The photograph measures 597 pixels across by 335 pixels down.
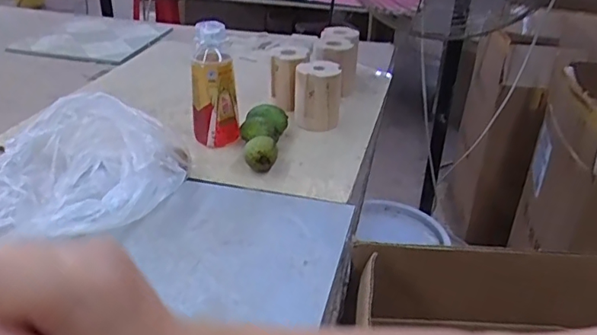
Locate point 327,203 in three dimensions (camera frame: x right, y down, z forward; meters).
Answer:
(0.039, 0.049, 0.712)

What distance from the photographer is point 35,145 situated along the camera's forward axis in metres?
0.62

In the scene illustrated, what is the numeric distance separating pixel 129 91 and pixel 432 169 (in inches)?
34.00

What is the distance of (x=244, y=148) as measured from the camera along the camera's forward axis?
82.5 centimetres

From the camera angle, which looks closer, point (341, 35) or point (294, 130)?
point (294, 130)

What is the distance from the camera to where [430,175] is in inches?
58.11

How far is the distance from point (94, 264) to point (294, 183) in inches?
22.26

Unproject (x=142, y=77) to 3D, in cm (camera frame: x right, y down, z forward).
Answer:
(-32.2, -18.7, 108.2)

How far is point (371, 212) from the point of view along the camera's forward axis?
1.24 metres

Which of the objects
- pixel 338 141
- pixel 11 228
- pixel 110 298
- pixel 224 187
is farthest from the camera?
pixel 338 141

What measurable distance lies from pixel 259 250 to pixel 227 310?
0.10 meters

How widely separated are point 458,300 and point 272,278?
9.73 inches

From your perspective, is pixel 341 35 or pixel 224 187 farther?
pixel 341 35

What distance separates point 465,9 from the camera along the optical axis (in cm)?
115.7

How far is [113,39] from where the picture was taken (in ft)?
4.30

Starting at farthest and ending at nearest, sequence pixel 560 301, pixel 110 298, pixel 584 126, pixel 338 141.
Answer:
pixel 584 126
pixel 338 141
pixel 560 301
pixel 110 298

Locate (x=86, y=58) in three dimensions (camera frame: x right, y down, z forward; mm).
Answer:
(-486, -250, 1198)

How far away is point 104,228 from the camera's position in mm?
617

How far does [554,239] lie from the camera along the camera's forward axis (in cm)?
136.9

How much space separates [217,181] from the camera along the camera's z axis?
75.5 centimetres

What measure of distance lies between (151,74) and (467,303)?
2.515 feet

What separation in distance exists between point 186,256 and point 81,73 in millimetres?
718

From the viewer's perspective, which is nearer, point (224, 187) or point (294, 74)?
point (224, 187)
